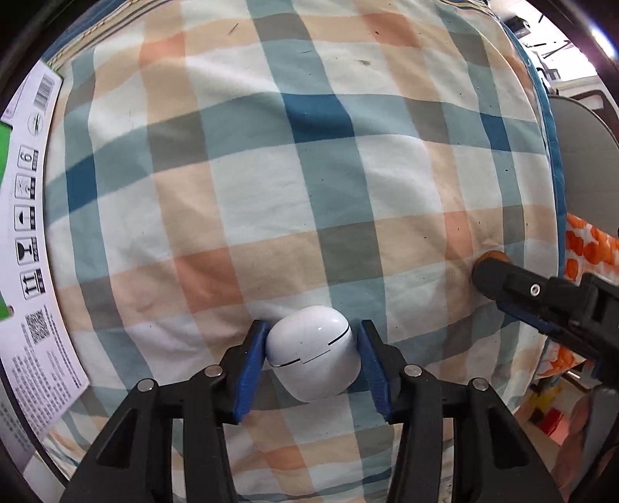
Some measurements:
What is the distance between the camera and the plaid cushion at (310, 174)? I need it in centimetres. Number only.
Answer: 11.2
Give me the range from the camera to the white earbud case at (312, 352). I need it in centimetres. Number only.
Answer: 10.0
In terms of distance from the camera, does the spot at (378, 449) exceed the spot at (275, 262)?
Answer: Yes
Tell me the distance from the viewpoint to the walnut at (493, 254). I need it in centimetres. Number only.
Answer: 12.5
What depth does the camera see the spot at (314, 344) at? I need it in centimetres. Number only.
Answer: 10.0
Find the depth of the spot at (428, 156). I need it in centimetres. Number only.
Answer: 12.1
Estimate depth: the spot at (254, 416). I need it in centimetres. Number only.
Answer: 12.8
